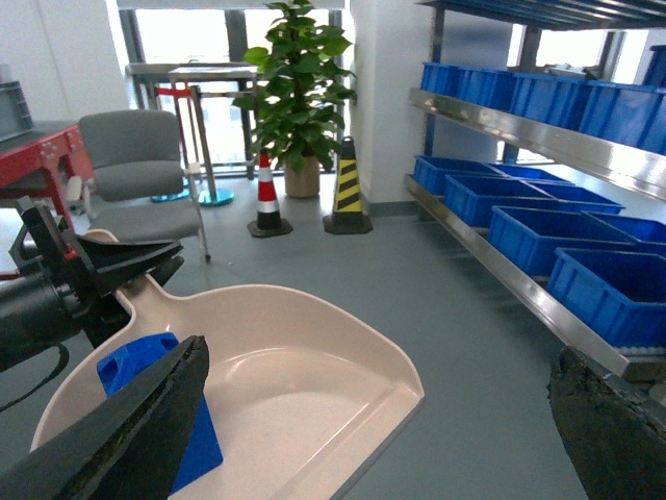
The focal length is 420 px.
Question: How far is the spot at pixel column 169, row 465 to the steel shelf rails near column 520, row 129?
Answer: 166.2 centimeters

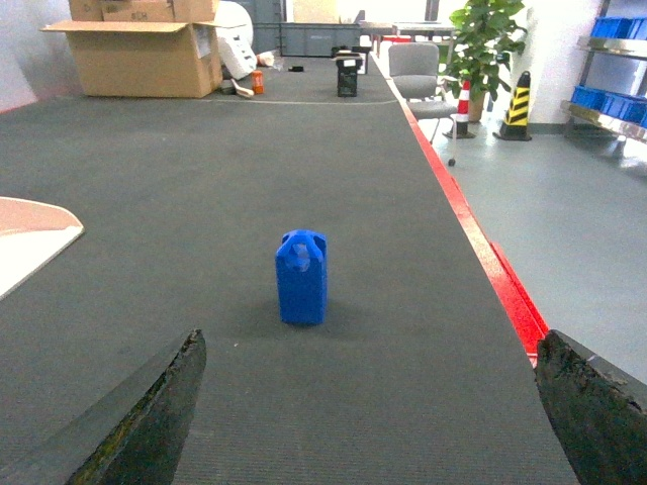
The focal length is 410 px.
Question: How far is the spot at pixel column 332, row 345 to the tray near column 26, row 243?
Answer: 46.5 centimeters

